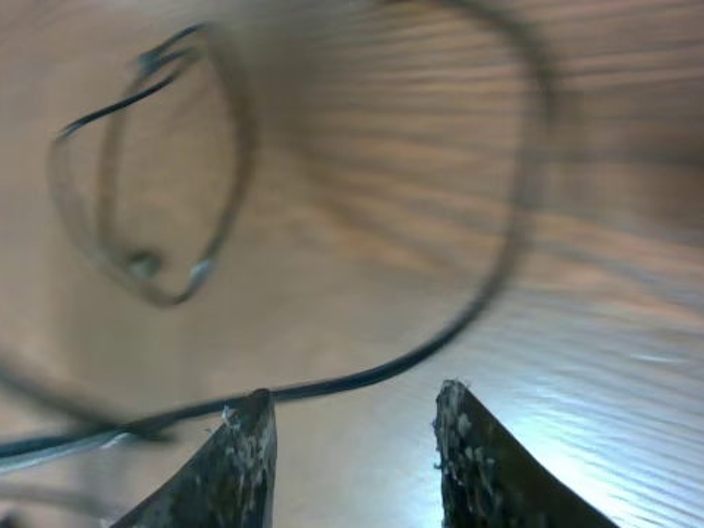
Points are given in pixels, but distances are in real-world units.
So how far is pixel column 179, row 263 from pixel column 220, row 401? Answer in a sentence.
The distance of pixel column 179, row 263 from pixel column 220, row 401 is about 4.1 inches.
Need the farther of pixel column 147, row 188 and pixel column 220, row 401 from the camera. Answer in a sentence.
Seen from the camera, of pixel column 147, row 188 and pixel column 220, row 401 the further one is pixel column 147, row 188.
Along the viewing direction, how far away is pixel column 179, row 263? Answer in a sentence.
The depth of pixel column 179, row 263 is 13.5 inches.
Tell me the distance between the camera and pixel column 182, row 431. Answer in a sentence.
Pixel column 182, row 431 is at a depth of 12.9 inches.
